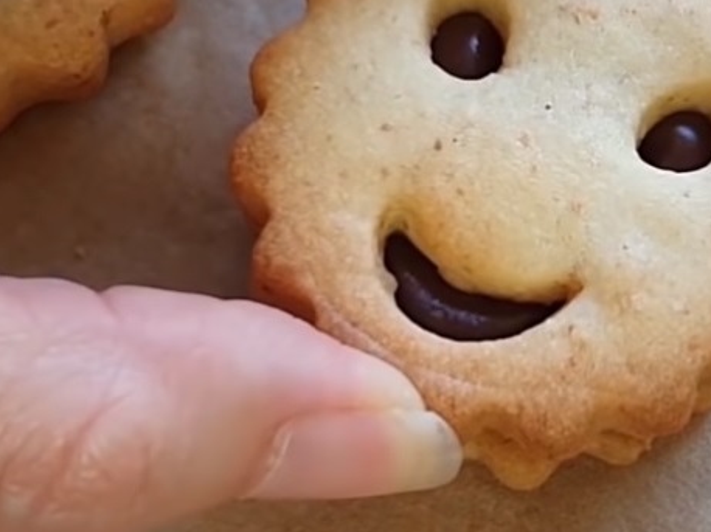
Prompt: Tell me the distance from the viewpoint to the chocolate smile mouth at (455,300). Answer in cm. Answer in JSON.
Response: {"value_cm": 23.8}

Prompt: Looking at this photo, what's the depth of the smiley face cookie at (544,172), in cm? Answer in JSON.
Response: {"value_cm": 23.8}

